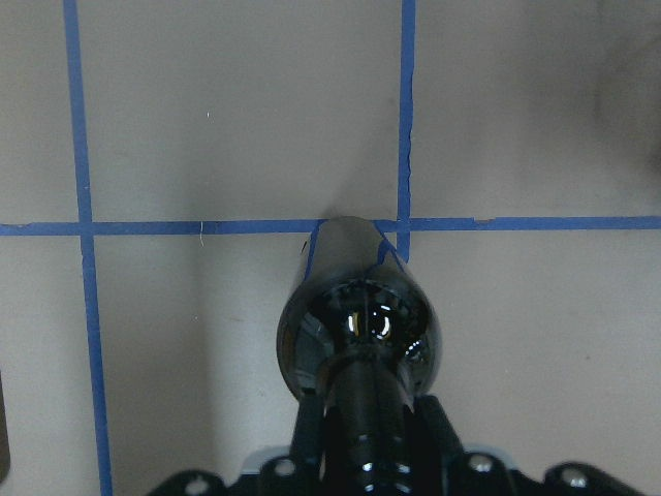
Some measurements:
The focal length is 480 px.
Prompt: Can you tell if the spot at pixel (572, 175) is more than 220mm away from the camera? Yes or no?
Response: Yes

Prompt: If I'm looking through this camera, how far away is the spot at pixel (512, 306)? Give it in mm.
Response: 377mm

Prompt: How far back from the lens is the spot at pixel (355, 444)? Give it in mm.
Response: 124mm

